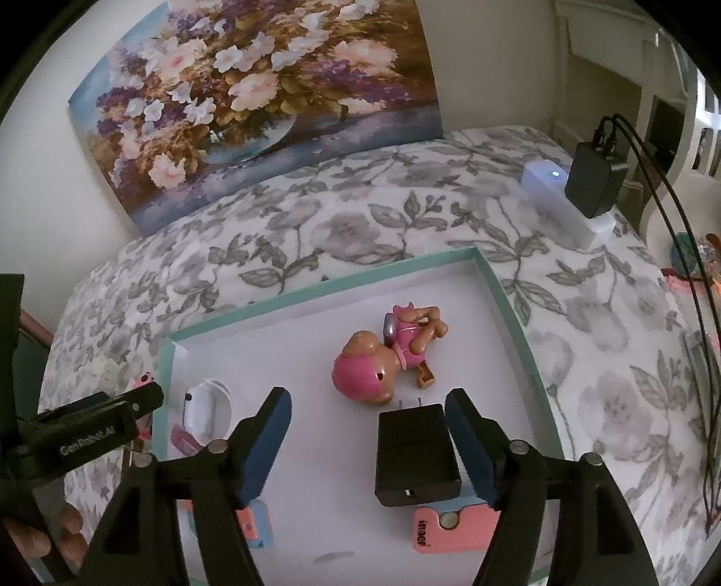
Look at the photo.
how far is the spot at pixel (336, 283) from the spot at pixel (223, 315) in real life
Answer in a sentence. The 3D distance between the spot at pixel (223, 315) and the spot at pixel (336, 283) comes to 10.3 cm.
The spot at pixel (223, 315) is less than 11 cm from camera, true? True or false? false
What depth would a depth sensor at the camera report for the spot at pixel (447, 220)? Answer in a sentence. The distance from the camera to the spot at pixel (447, 220) is 24.8 cm.
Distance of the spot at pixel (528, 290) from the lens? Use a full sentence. The distance from the camera to the spot at pixel (528, 290) comes out to 19.5 cm.
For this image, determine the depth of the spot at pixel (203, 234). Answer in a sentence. Measured from the camera, the spot at pixel (203, 234) is 34.1 cm away.
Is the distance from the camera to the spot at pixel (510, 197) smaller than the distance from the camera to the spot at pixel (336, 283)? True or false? false
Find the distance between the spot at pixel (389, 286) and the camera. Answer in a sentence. From the viewpoint of this photo, the spot at pixel (389, 286) is 21.3 cm away.
